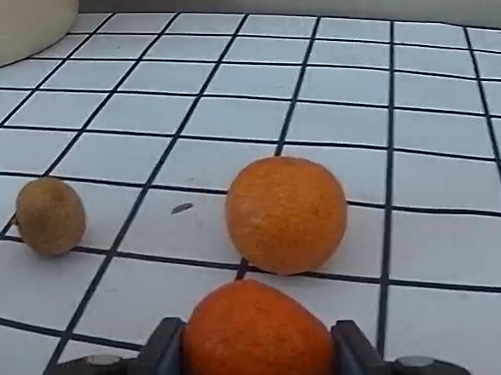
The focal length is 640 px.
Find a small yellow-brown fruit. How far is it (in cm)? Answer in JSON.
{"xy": [49, 214], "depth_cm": 20.5}
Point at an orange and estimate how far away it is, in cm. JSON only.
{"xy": [258, 356], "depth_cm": 12.0}
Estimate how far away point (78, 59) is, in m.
0.361
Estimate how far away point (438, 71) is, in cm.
33.1
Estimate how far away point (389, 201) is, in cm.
23.7
